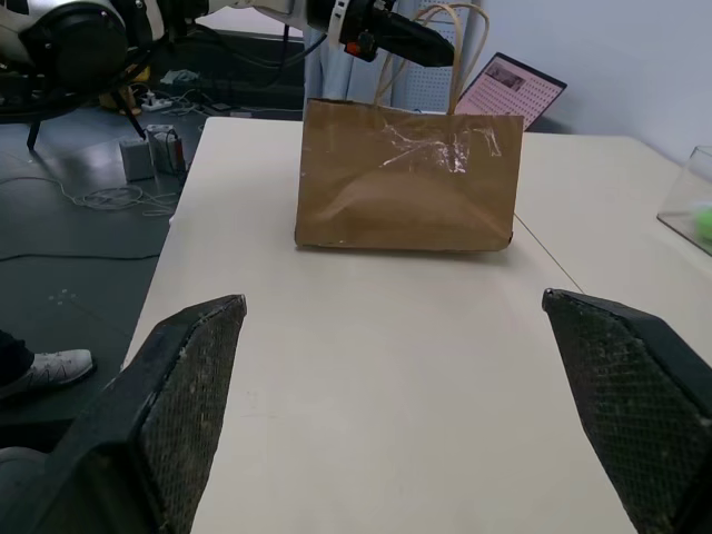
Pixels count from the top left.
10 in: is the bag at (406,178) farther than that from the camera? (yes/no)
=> Yes.
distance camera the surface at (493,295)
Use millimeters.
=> Roughly 370 mm.
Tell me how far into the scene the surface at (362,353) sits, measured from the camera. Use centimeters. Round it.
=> Roughly 30 cm.
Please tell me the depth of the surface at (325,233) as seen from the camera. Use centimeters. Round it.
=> Roughly 39 cm.
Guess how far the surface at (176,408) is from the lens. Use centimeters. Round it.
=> Roughly 7 cm.
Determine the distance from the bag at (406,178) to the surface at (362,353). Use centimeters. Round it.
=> Roughly 17 cm.
